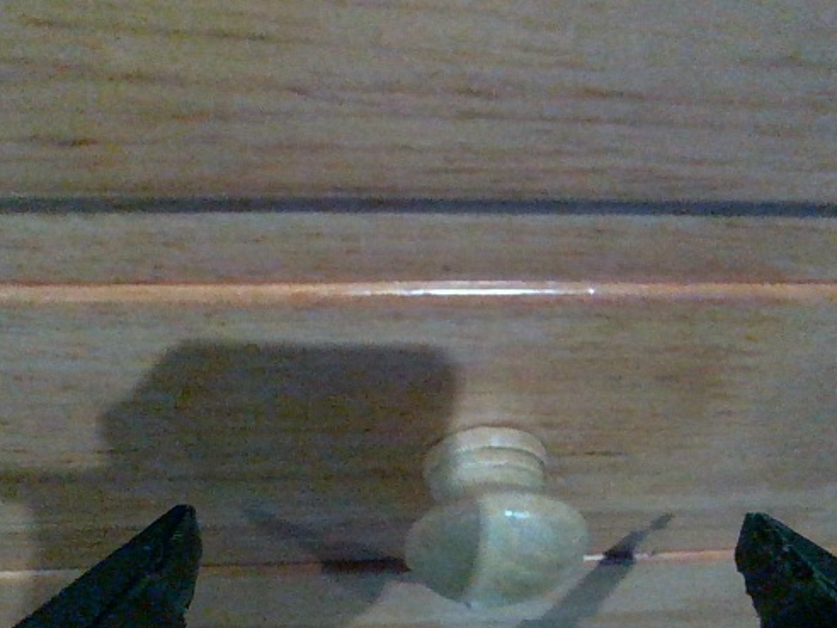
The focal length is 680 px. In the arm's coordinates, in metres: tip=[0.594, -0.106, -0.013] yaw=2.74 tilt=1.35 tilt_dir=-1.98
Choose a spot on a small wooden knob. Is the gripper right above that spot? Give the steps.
Small wooden knob: pixel (499, 542)
Where the gripper would land: (465, 537)
Error right in the picture ≈ 0.002 m
Error up in the picture ≈ -0.011 m
Picture right, in the arm's axes = (cos(yaw), sin(yaw)) = (cos(2.74), sin(2.74)) = (-0.920, 0.391)
Picture up, in the arm's axes = (-sin(yaw), cos(yaw)) = (-0.391, -0.920)
Move = error right × picture right + error up × picture up = 0.002 × (-0.920, 0.391) + (-0.011) × (-0.391, -0.920) = (0.002, 0.011) m
Goal = tip + move = (0.594, -0.106) + (0.002, 0.011) = (0.596, -0.095) m
Distance to move = √(0.002² + 0.011²) = 0.011 m
Lined up (within 0.02 m)? 0.011 < 0.02, so yes
